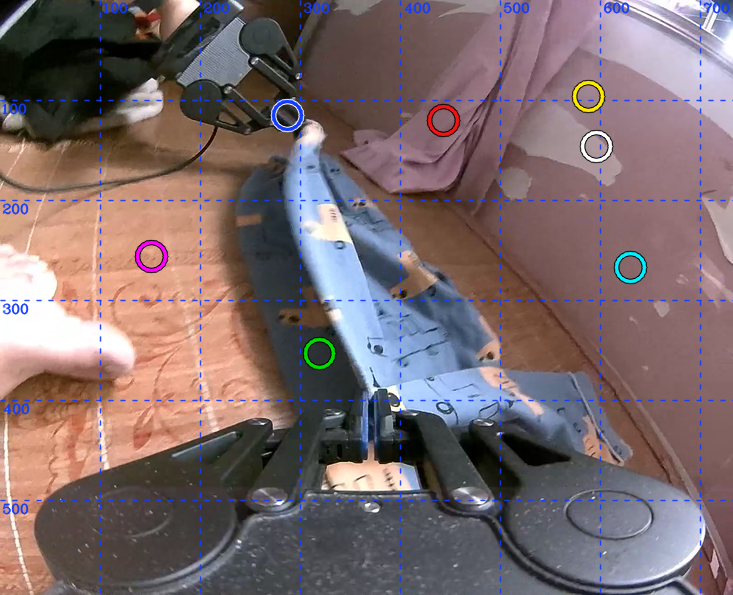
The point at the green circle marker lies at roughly 215 mm from the camera.
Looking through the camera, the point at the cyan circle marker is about 427 mm away.
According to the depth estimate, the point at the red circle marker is 505 mm from the camera.
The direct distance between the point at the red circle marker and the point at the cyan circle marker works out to 395 mm.
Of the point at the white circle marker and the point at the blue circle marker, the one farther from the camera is the point at the white circle marker.
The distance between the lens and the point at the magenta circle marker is 207 mm.
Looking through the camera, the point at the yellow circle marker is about 425 mm away.
